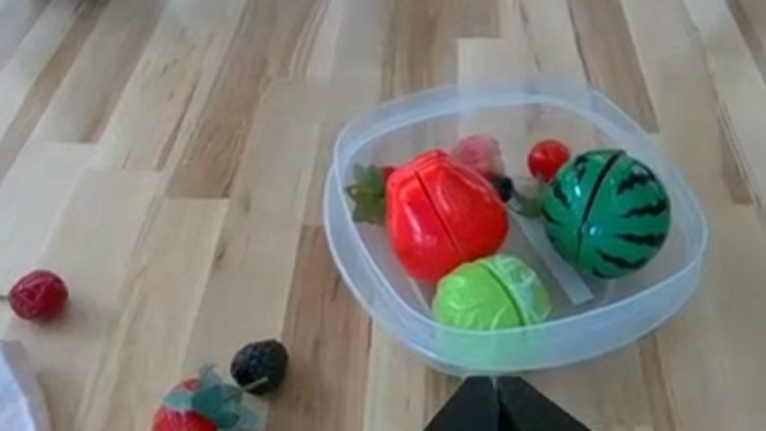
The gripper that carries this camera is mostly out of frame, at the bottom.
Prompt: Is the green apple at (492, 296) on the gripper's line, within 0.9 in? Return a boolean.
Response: False

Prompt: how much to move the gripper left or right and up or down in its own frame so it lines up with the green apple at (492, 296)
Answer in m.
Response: Right by 0.009 m, down by 0.039 m.

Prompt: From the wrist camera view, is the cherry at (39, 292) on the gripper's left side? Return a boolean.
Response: True

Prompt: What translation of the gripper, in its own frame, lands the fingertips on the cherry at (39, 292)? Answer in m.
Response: Left by 0.208 m, down by 0.049 m, forward by 0.200 m.

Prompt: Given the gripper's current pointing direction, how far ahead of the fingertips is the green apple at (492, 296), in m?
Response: 0.169 m.

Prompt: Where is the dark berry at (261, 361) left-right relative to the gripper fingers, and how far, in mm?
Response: Left by 93 mm.

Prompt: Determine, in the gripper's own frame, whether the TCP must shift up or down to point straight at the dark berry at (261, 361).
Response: Down.

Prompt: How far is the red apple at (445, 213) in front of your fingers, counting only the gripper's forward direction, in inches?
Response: 8.0 in.

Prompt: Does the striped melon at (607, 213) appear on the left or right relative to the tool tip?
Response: Right.

